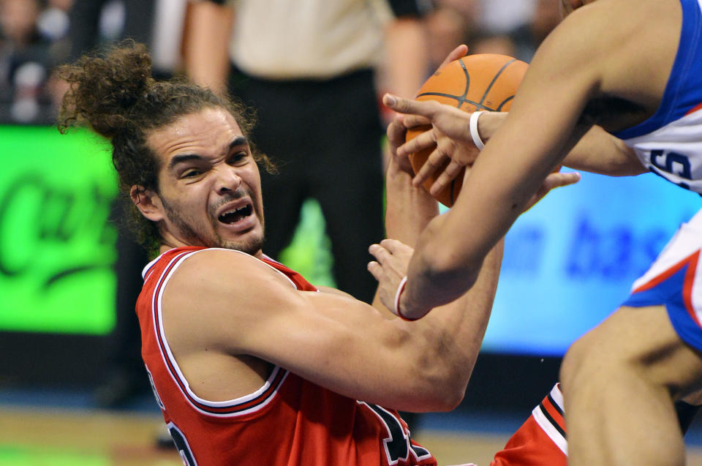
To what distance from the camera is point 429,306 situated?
3.57m

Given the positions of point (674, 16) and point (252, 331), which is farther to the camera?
point (252, 331)

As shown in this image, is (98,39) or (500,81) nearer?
(500,81)

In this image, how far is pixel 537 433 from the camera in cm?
435

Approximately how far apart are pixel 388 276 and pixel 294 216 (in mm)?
3289

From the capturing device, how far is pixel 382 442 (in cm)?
435

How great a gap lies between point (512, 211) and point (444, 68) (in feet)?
5.29

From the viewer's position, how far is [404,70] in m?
7.19

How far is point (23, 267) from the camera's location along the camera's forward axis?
10.6 metres

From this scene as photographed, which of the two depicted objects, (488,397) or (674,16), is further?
(488,397)

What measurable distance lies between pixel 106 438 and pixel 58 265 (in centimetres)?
223

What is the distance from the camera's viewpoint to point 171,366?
4133 mm

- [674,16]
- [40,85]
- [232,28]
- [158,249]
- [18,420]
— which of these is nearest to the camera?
[674,16]

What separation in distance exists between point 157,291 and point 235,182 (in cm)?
69

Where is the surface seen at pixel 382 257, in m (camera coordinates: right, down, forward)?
(0.07, 0.06, 4.09)

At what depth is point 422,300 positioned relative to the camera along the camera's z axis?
352 cm

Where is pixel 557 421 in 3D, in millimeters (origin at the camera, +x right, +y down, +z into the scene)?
(510, 464, 4293)

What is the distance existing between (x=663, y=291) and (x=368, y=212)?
162 inches

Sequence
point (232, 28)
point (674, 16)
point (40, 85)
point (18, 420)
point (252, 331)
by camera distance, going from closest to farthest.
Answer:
point (674, 16) < point (252, 331) < point (232, 28) < point (18, 420) < point (40, 85)

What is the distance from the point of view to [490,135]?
3.89m

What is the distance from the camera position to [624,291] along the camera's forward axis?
9.34 m

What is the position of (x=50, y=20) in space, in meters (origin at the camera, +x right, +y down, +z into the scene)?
(-2.61, -1.84, 15.05)

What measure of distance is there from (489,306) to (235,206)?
84 centimetres
